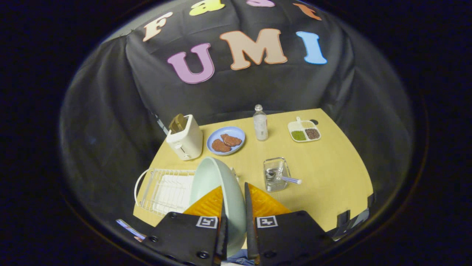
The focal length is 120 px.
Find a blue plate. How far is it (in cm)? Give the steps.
Location: (233, 131)
Opposite edges: (209, 149), (244, 132)
Apparent span = sqrt((244 - 209)**2 + (149 - 132)**2) = 39 px
Actual span ~ 20.5 cm
Distance = focal length * actual span / apparent span = 120 * 20.5 / 39 = 63.1 cm
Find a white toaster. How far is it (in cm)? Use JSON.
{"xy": [184, 140], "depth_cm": 49.0}
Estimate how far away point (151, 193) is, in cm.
42.2
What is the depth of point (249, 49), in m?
0.518
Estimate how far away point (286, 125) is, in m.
0.625
